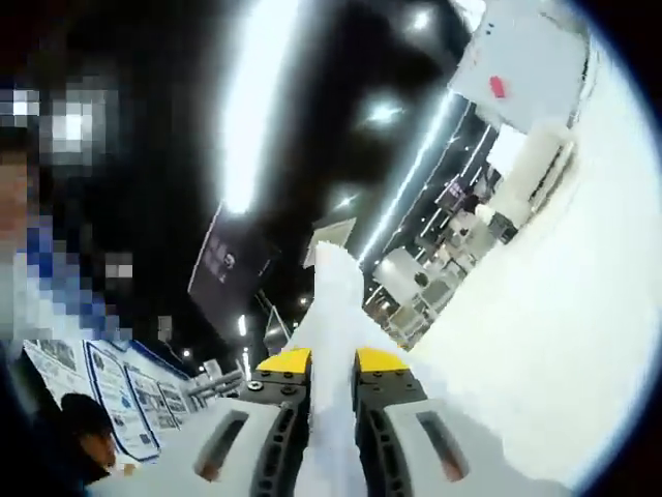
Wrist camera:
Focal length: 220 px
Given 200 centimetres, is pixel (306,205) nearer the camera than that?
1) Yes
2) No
2
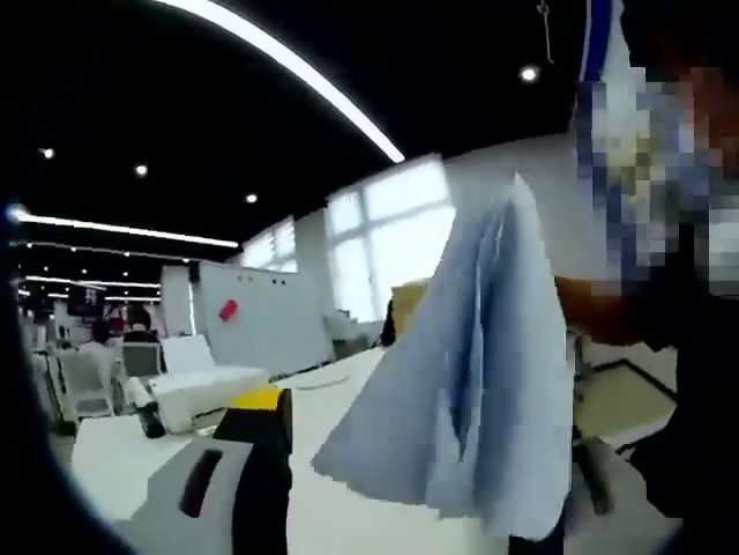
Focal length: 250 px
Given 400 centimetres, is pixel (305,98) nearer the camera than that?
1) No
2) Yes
2
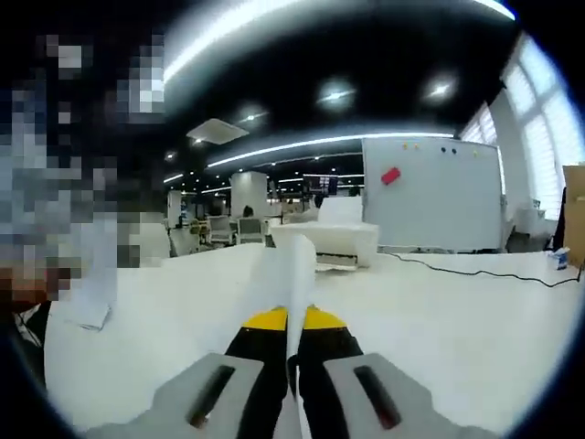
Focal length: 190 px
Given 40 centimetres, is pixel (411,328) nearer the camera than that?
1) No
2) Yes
2
